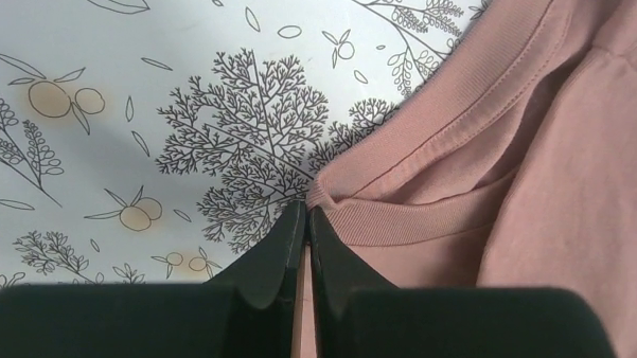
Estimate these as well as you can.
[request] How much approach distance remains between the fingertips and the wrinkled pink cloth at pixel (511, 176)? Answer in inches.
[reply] It's 0.9 in.
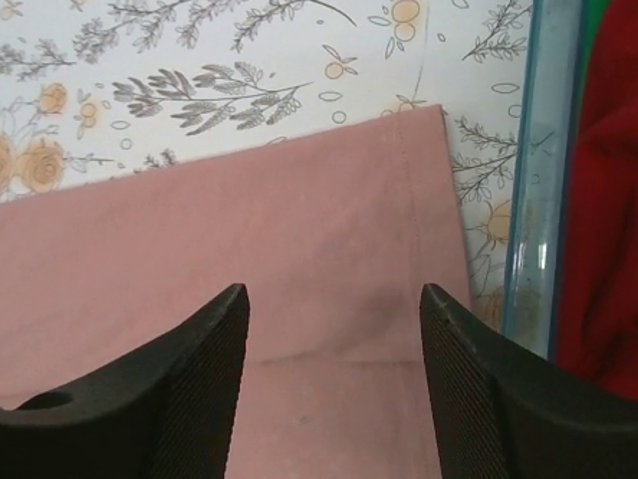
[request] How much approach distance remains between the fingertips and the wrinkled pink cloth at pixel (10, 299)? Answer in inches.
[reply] It's 3.4 in.
